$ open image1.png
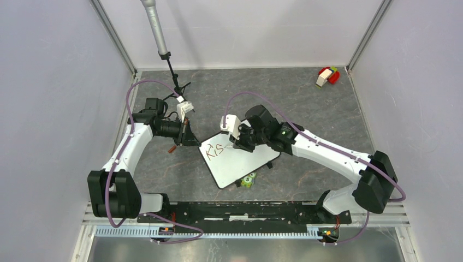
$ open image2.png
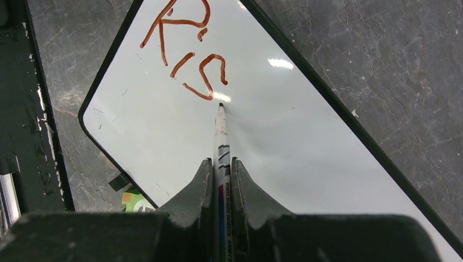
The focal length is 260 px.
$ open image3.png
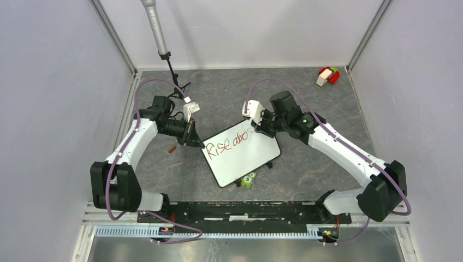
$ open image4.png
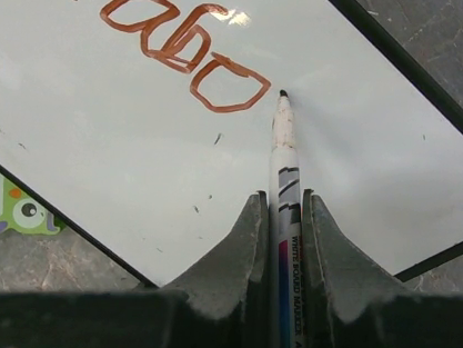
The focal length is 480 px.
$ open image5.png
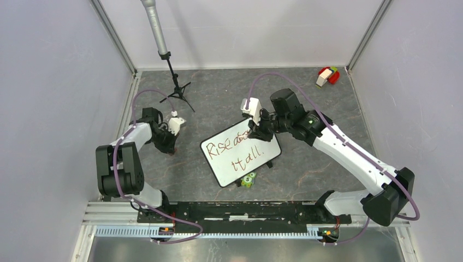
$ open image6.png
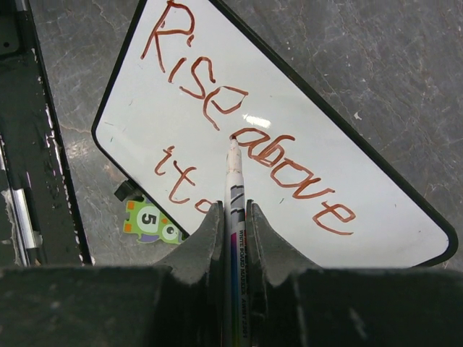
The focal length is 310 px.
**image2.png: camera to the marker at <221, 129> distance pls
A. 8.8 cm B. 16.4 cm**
B

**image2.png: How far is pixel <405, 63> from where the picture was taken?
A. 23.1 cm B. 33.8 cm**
B

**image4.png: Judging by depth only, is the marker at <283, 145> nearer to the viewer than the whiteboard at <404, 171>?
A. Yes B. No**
A

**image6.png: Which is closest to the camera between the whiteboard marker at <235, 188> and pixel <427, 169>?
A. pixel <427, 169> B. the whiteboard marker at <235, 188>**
B

